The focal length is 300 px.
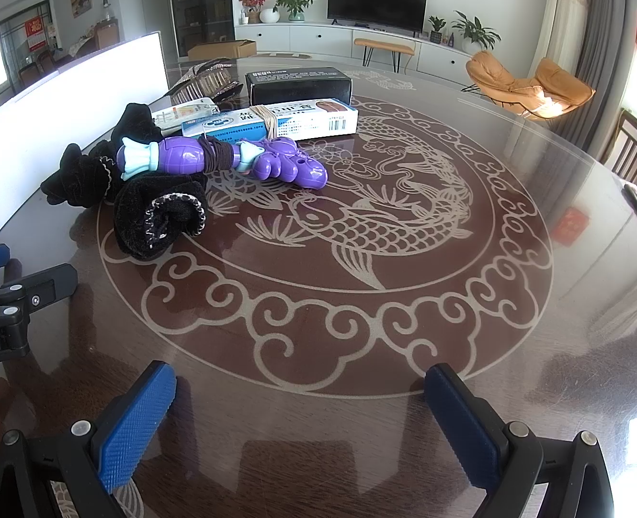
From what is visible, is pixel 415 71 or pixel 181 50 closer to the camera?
pixel 415 71

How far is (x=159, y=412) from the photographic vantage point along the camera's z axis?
0.277 feet

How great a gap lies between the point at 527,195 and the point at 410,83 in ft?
0.959

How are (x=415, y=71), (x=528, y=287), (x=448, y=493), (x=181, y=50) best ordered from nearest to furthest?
(x=448, y=493) → (x=528, y=287) → (x=415, y=71) → (x=181, y=50)

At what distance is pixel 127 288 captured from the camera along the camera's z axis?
0.134 m

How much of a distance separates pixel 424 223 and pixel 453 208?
0.035 meters

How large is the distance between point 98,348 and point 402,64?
281.6 centimetres

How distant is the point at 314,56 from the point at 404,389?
2951mm

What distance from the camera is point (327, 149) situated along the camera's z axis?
22.8 cm

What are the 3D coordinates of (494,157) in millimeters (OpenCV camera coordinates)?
(188, -111, 261)

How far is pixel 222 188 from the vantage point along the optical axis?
0.621ft

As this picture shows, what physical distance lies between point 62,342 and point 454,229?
0.797 ft

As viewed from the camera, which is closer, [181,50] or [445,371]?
[445,371]

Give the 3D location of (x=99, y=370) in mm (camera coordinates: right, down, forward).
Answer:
(-103, 51, 104)

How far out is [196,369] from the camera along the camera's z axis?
0.111m

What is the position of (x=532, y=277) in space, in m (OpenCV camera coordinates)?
(0.142, 0.010, 0.157)

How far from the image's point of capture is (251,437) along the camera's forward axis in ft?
0.313

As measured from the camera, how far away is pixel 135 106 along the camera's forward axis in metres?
0.166

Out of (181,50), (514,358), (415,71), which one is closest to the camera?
(514,358)

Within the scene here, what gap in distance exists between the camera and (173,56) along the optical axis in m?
2.660

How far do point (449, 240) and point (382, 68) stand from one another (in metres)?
2.687

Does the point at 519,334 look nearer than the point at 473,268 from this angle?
Yes

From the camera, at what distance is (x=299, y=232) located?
0.165 meters
